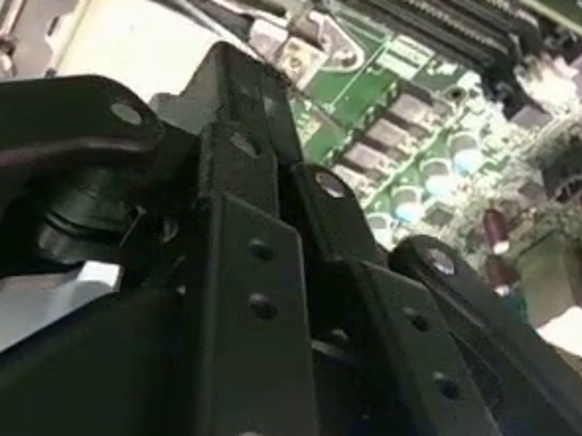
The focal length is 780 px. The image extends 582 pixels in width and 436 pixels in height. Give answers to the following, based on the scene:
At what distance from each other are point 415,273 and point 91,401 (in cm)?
6.2

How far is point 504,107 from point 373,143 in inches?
1.50

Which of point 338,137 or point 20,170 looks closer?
point 20,170

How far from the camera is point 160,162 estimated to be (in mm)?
115

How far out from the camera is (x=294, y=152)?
13.8 cm

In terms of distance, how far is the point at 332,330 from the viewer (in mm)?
106

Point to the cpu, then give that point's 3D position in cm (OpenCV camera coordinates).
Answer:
[129, 38], at (-4.2, -4.7, 19.7)

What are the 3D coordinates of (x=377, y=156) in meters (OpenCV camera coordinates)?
(0.024, -0.018, 0.228)

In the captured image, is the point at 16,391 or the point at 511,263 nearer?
the point at 16,391

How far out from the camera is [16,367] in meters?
0.072

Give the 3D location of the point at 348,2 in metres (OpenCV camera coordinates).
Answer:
(0.014, -0.053, 0.193)

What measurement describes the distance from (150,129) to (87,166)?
0.044 ft

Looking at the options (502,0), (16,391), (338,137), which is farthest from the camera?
(338,137)

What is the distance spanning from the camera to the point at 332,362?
98mm

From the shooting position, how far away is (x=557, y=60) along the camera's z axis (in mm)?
193

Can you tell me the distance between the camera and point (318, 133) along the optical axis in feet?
0.755

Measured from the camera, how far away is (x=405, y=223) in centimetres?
25.8

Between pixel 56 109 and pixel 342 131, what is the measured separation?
0.136 m
